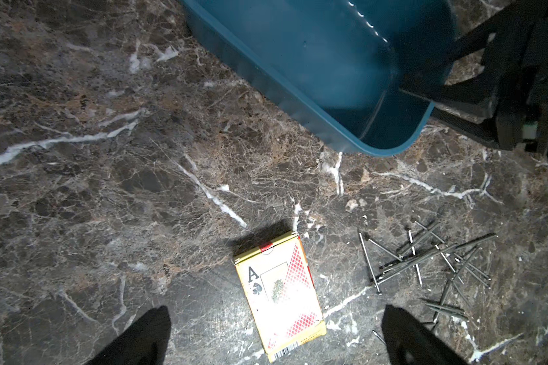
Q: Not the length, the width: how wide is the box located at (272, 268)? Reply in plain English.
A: I'd put it at 2.6 inches.
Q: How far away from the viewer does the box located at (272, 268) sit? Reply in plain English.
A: The camera is 8.4 inches from the box located at (272, 268).
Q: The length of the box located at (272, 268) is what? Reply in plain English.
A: I'd say 4.0 inches.
